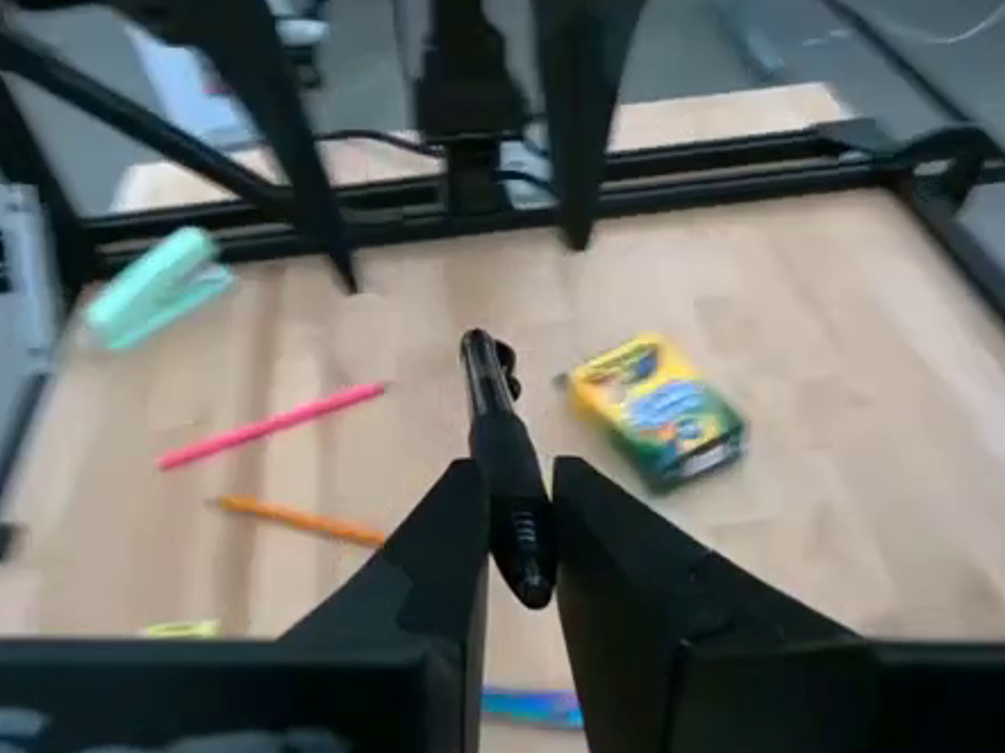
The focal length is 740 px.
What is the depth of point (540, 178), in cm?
63.3
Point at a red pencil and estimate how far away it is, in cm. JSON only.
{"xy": [360, 392], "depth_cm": 54.1}
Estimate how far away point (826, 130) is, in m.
0.671
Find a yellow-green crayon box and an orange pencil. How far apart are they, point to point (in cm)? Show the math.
Yellow-green crayon box: pixel (674, 426), depth: about 46.2 cm
Orange pencil: pixel (351, 531), depth: about 46.2 cm
Offset in the image plane: about 21.3 cm
Depth offset = 46.2 - 46.2 = 0.0 cm
Total distance = sqrt(offset in the image plane^2 + depth offset^2) = sqrt(21.3^2 + 0.0^2) = 21.3 cm
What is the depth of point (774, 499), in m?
0.454
